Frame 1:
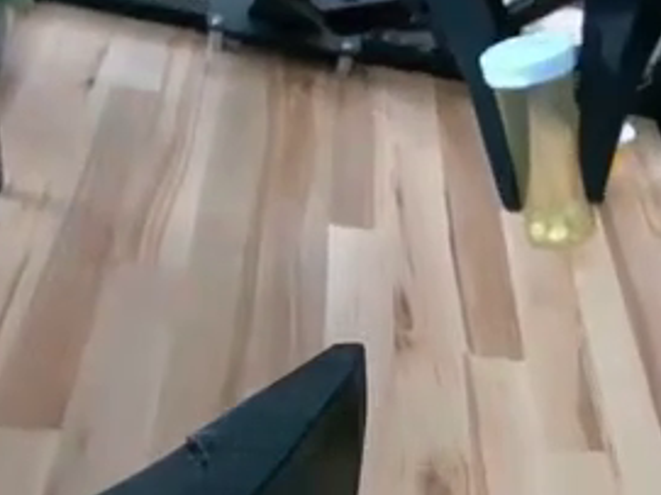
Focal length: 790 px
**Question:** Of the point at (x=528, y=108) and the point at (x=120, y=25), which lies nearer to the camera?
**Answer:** the point at (x=528, y=108)

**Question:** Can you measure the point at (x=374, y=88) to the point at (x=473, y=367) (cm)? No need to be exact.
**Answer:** roughly 28 cm

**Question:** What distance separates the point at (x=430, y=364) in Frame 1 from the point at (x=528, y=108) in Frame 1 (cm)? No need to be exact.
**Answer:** roughly 28 cm

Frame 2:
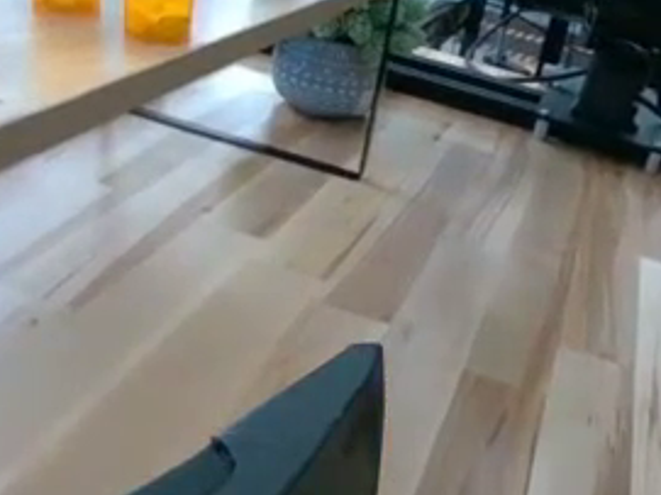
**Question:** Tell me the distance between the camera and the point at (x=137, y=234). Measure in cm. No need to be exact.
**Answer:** roughly 46 cm

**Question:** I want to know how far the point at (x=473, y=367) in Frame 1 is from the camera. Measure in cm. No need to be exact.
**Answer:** roughly 50 cm

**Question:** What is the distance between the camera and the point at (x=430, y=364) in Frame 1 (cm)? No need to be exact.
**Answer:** roughly 49 cm

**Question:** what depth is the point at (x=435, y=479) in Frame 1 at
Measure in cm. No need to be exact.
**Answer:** roughly 44 cm

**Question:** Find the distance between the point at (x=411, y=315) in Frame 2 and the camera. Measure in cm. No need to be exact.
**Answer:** roughly 43 cm

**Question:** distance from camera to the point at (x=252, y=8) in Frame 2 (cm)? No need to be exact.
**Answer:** roughly 35 cm

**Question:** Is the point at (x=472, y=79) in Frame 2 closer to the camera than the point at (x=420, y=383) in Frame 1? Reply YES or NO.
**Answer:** NO

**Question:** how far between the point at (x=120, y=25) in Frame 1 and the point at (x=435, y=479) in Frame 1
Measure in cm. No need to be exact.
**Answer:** roughly 45 cm

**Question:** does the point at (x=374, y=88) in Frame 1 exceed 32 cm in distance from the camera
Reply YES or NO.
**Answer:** YES

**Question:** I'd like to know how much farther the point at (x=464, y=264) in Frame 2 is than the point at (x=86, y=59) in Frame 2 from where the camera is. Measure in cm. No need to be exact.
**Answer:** roughly 22 cm

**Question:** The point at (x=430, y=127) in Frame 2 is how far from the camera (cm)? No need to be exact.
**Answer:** roughly 69 cm

